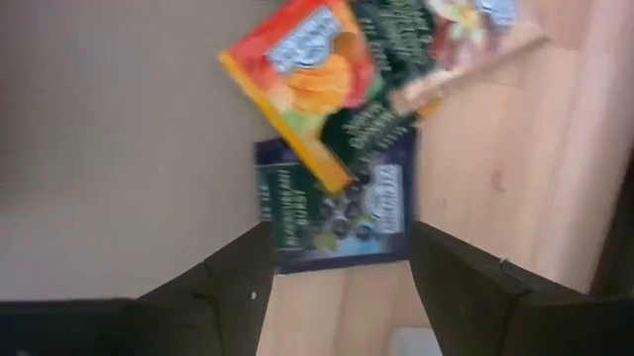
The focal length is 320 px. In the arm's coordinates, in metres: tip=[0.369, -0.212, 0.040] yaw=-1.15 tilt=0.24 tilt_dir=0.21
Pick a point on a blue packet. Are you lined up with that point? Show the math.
Blue packet: pixel (337, 214)
Spot straight below the gripper: (332, 209)
Error right in the image ≈ 0.002 m
Error up in the image ≈ -0.002 m
Image right, in the arm's axes = (cos(yaw), sin(yaw)) = (cos(-1.15), sin(-1.15)) = (0.408, -0.913)
Image up, in the arm's axes = (-sin(yaw), cos(yaw)) = (0.913, 0.408)
Move = error right × image right + error up × image up = 0.002 × (0.408, -0.913) + (-0.002) × (0.913, 0.408) = (-0.001, -0.003) m
Goal = tip + move = (0.369, -0.212) + (-0.001, -0.003) = (0.368, -0.215) m
Distance to move = √((-0.001)² + (-0.003)²) = 0.003 m
Lined up (within 0.02 m)? 0.003 < 0.02, so yes
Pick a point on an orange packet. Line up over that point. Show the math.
Orange packet: pixel (297, 75)
Spot straight below the gripper: (332, 209)
Error right in the image ≈ -0.016 m
Error up in the image ≈ 0.059 m
Image right, in the arm's axes = (cos(yaw), sin(yaw)) = (cos(-1.15), sin(-1.15)) = (0.408, -0.913)
Image up, in the arm's axes = (-sin(yaw), cos(yaw)) = (0.913, 0.408)
Move = error right × image right + error up × image up = -0.016 × (0.408, -0.913) + 0.059 × (0.913, 0.408) = (0.047, 0.039) m
Goal = tip + move = (0.369, -0.212) + (0.047, 0.039) = (0.416, -0.173) m
Distance to move = √(0.047² + 0.039²) = 0.061 m
Lined up already (within 0.02 m)? 0.061 ≥ 0.02, so no
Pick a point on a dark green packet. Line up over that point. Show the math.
Dark green packet: pixel (437, 41)
Spot straight below the gripper: (332, 209)
Error right in the image ≈ 0.045 m
Error up in the image ≈ 0.075 m
Image right, in the arm's axes = (cos(yaw), sin(yaw)) = (cos(-1.15), sin(-1.15)) = (0.408, -0.913)
Image up, in the arm's axes = (-sin(yaw), cos(yaw)) = (0.913, 0.408)
Move = error right × image right + error up × image up = 0.045 × (0.408, -0.913) + 0.075 × (0.913, 0.408) = (0.087, -0.010) m
Goal = tip + move = (0.369, -0.212) + (0.087, -0.010) = (0.456, -0.222) m
Distance to move = √(0.087² + (-0.010)²) = 0.088 m
Lined up already (within 0.02 m)? 0.088 ≥ 0.02, so no
